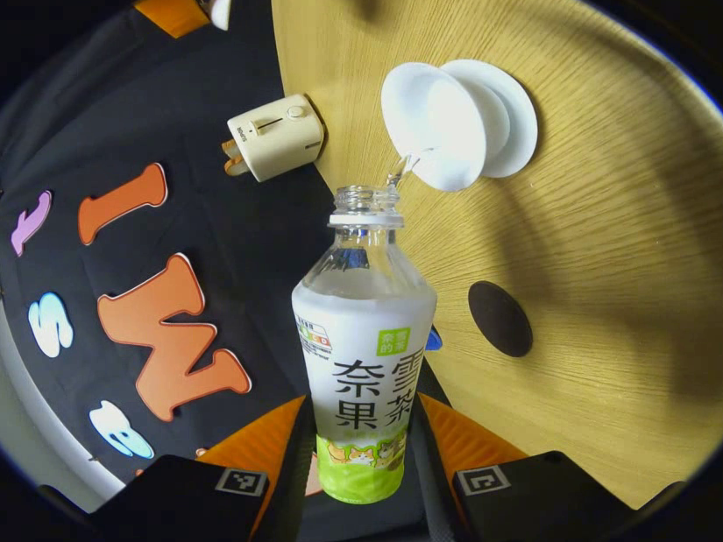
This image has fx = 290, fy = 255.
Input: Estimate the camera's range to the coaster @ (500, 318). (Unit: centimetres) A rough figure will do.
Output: 28
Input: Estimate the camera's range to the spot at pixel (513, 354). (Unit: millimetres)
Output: 284
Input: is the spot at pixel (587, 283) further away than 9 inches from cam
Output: No
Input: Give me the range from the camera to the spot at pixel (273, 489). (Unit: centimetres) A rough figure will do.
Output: 6
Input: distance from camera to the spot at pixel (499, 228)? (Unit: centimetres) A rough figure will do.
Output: 22
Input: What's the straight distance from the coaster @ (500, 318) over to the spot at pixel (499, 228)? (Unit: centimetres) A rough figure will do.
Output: 12
